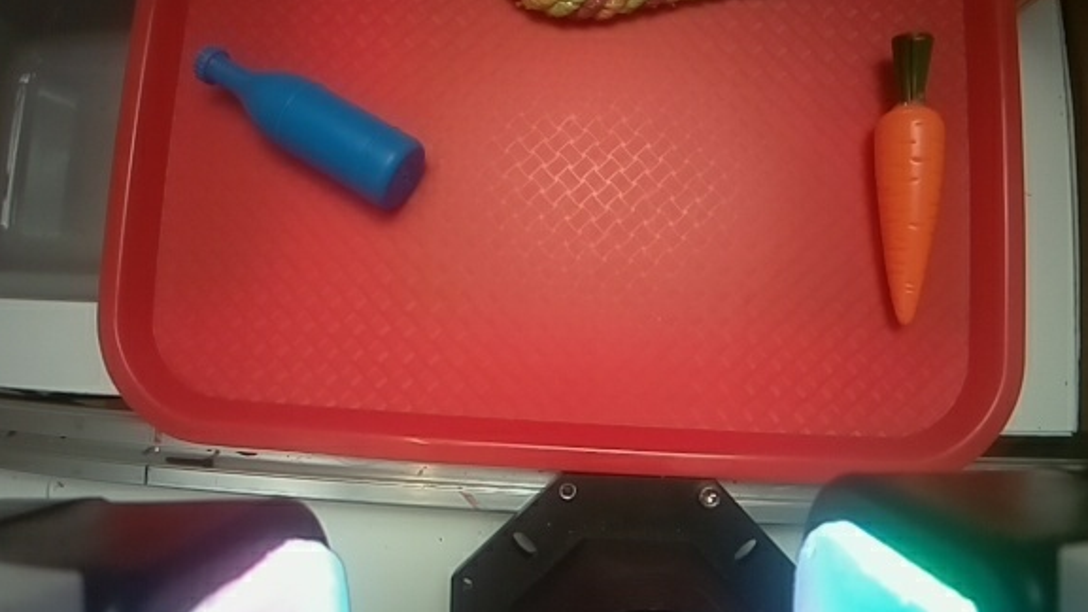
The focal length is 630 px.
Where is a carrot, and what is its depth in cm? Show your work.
Location: (909, 199)
Edges: (909, 34), (909, 322)
Size in pixels = 322 - 34 = 288 px
Real size ≈ 13.3 cm
Depth = focal length × real size / size in pixels = 630 × 13.3 / 288 = 29.1 cm
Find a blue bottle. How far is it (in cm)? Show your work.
Location: (314, 133)
Edges: (288, 153), (325, 89)
Size in pixels = √((325 - 288)² + (153 - 89)²) = 74 px
Real size ≈ 3.3 cm
Depth = focal length × real size / size in pixels = 630 × 3.3 / 74 = 28.1 cm
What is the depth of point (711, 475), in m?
0.276
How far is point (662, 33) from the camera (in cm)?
30.0
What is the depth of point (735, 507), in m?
0.273
